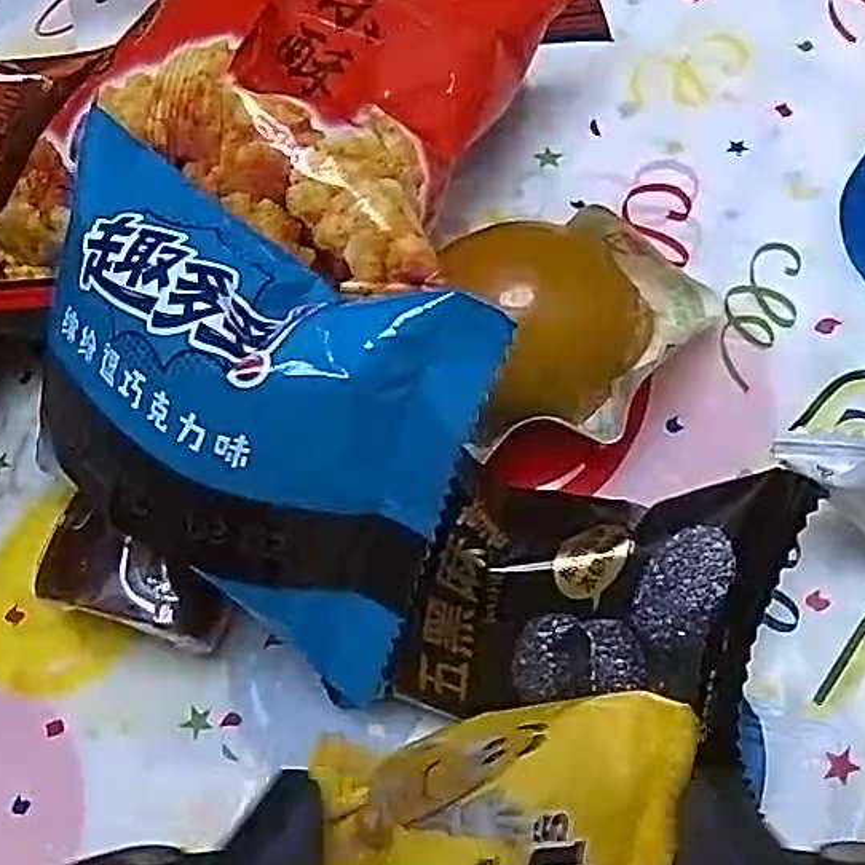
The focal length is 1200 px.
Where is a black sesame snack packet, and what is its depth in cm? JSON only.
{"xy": [552, 597], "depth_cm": 17.0}
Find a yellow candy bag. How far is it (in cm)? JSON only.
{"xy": [508, 849], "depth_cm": 15.6}
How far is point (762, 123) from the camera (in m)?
0.237
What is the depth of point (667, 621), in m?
0.168
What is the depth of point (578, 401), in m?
0.199
